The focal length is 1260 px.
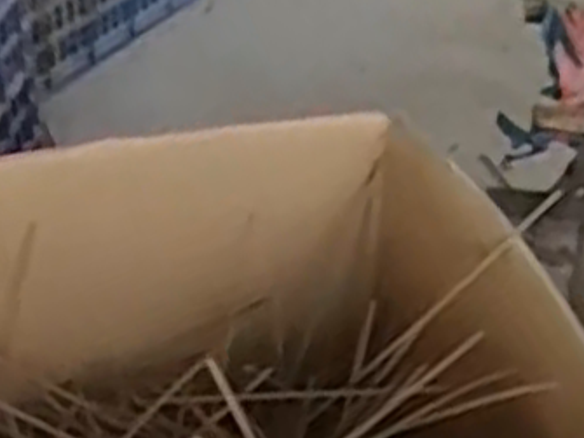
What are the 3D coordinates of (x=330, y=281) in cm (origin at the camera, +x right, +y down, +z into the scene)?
(2.5, 4.2, 83.7)

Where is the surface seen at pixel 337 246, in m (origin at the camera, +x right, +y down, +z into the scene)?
(0.031, 0.019, 0.864)

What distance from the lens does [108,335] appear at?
88.7 centimetres

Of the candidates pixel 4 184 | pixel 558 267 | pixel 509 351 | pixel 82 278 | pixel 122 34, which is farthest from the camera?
pixel 122 34

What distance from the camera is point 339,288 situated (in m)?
0.83

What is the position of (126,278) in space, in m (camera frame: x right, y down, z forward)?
(-0.111, 0.040, 0.854)

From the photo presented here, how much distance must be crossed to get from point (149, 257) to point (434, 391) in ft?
0.81

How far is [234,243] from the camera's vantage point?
86.1cm

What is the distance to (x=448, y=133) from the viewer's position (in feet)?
5.36

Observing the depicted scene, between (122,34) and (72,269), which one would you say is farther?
(122,34)

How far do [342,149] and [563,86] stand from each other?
1.122ft

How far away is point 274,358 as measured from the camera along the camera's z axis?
2.721ft

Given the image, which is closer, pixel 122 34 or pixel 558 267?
pixel 558 267

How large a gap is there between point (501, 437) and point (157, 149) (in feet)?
0.94

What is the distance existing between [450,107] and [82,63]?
0.47m

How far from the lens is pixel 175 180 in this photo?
31.90 inches

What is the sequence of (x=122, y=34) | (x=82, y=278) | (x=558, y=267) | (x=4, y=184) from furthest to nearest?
1. (x=122, y=34)
2. (x=558, y=267)
3. (x=82, y=278)
4. (x=4, y=184)

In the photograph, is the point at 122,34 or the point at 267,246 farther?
the point at 122,34

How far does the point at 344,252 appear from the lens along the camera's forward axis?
2.797 feet

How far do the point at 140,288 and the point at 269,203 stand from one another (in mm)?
107

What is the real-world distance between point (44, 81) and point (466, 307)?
2.885ft

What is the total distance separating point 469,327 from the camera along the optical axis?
0.71 metres

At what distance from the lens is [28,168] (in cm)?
76.1
